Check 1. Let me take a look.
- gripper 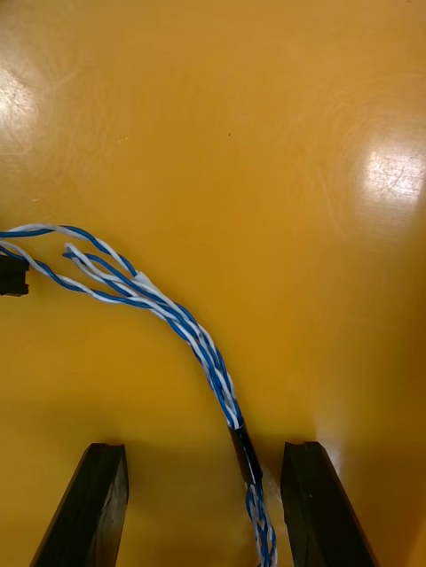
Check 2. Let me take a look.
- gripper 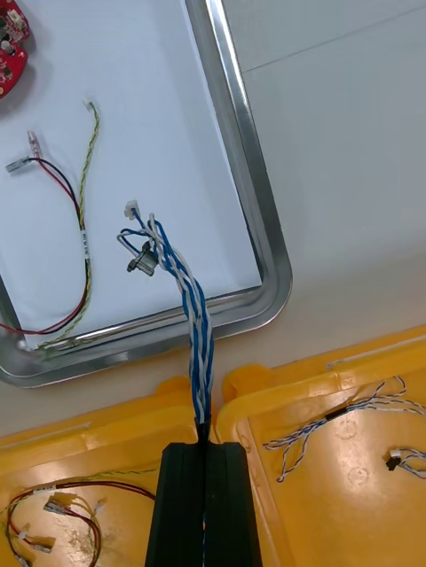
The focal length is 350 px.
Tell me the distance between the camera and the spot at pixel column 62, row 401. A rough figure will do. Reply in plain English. The camera sees the spot at pixel column 62, row 401 at a depth of 32 cm.
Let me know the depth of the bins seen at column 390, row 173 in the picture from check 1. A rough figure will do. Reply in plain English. The bins seen at column 390, row 173 in the picture from check 1 appears at a camera distance of 9 cm.
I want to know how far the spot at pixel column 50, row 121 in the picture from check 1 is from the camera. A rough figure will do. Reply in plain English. The estimated depth of the spot at pixel column 50, row 121 in the picture from check 1 from the camera is 8 cm.
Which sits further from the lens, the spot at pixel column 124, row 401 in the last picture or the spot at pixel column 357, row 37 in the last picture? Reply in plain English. Looking at the spot at pixel column 357, row 37 in the last picture and the spot at pixel column 124, row 401 in the last picture, the one further back is the spot at pixel column 124, row 401 in the last picture.
